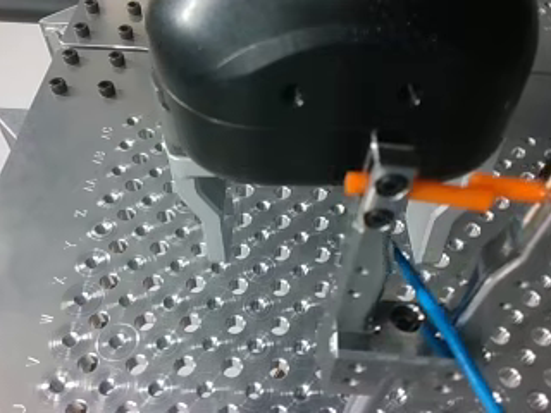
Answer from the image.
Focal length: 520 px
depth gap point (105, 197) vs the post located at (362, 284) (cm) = 19.2
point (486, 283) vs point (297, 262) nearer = point (486, 283)
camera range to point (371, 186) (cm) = 6.7
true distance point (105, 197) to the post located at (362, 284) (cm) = 21.9
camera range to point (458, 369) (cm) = 9.8
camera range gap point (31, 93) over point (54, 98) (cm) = 5.9
